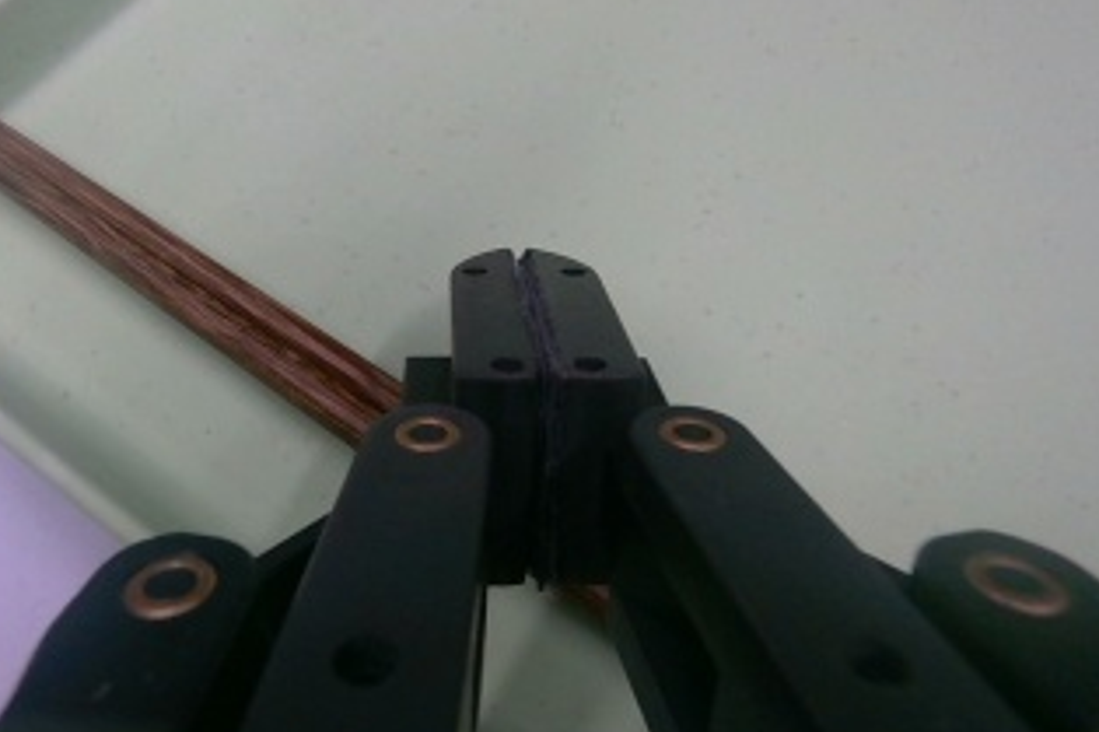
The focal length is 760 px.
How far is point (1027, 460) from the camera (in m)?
0.11
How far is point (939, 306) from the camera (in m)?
0.12
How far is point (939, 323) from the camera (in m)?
0.12
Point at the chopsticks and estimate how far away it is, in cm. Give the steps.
Position in the image: (166, 281)
Edge pixels: (147, 293), (184, 238)
Apparent span = sqrt((184 - 147)**2 + (293 - 238)**2) = 66 px
Actual span ~ 1.0 cm
Depth = focal length * actual span / apparent span = 760 * 1.0 / 66 = 11.5 cm
